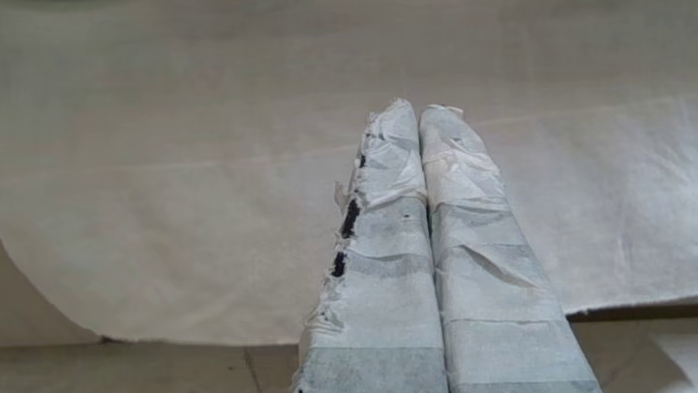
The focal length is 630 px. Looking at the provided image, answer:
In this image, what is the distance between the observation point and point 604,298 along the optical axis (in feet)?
1.562

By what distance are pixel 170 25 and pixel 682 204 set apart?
395mm

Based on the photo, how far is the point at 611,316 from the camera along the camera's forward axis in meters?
0.759

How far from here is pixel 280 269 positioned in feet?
1.533

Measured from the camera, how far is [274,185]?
0.448m

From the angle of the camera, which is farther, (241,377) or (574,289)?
(241,377)

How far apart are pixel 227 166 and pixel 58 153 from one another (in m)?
0.128

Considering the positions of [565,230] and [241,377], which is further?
[241,377]

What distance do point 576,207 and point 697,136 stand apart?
9.9cm

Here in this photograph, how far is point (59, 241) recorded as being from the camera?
1.603ft

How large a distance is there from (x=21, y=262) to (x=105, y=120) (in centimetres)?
14.6

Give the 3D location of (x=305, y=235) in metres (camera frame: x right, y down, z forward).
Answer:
(-0.031, 0.028, 0.457)

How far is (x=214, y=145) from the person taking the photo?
0.446 metres

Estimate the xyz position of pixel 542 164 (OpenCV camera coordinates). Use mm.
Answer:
(137, -23, 440)

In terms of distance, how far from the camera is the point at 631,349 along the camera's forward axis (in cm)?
73.1

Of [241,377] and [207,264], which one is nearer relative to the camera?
[207,264]

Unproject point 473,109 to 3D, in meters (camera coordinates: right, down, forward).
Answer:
(0.086, -0.060, 0.430)

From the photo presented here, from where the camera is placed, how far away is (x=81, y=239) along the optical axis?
19.07 inches

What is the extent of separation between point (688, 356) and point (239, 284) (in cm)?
54.7

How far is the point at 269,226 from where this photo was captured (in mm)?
457

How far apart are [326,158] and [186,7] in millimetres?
153
